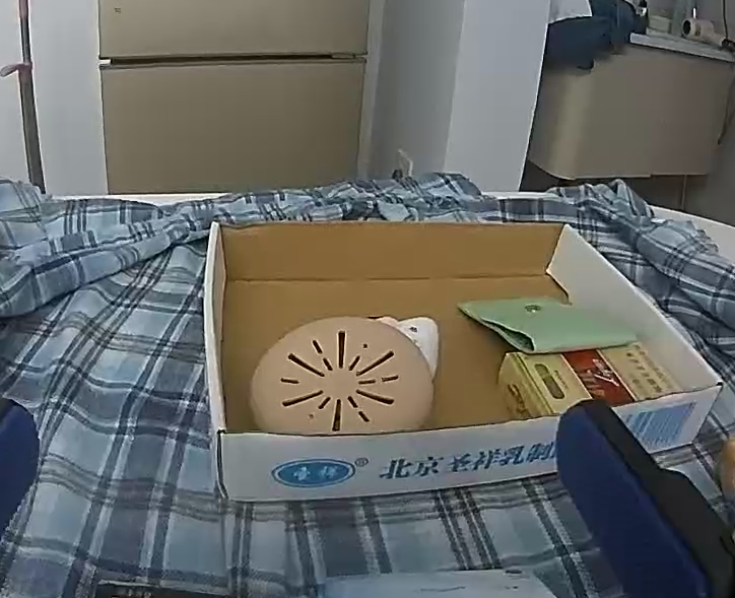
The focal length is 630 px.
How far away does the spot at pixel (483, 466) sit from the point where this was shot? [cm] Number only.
25.5
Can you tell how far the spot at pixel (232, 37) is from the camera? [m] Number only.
1.070
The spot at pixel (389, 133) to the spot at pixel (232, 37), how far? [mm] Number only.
733
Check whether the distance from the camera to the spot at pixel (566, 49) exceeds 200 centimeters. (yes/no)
No.
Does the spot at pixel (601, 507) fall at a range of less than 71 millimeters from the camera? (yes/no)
No.
